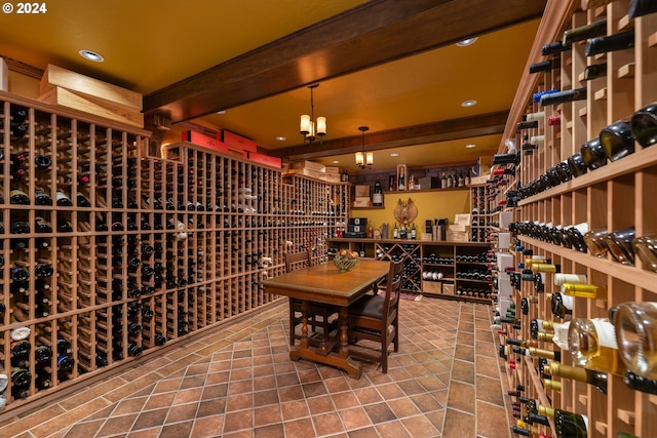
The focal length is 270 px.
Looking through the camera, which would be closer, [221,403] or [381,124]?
[221,403]

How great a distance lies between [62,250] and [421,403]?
11.0 ft

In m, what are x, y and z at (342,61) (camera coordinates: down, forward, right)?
(-1.21, 2.08, 0.11)

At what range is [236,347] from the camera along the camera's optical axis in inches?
123

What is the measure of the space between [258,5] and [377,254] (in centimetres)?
494

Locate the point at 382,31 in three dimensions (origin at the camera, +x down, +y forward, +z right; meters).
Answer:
(-1.21, 1.76, 0.35)

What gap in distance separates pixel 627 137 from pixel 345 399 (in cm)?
239

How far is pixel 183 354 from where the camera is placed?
9.82 feet

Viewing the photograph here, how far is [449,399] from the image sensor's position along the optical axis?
2.23m

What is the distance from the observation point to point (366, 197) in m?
6.76

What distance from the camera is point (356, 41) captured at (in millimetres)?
1854

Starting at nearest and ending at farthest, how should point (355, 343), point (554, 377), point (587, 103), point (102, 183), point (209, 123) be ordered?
point (587, 103), point (554, 377), point (102, 183), point (355, 343), point (209, 123)

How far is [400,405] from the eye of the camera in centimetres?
215

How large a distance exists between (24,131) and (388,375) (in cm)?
368

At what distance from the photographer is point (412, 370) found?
2.64m

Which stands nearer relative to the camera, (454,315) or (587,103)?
(587,103)

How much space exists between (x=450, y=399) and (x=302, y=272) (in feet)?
6.01

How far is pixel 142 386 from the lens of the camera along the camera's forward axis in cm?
242

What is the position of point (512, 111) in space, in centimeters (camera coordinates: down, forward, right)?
(-79, 199, 135)

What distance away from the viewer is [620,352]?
424 mm

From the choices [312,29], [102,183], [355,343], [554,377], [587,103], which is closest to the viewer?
[587,103]

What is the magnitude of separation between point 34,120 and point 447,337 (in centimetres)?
459
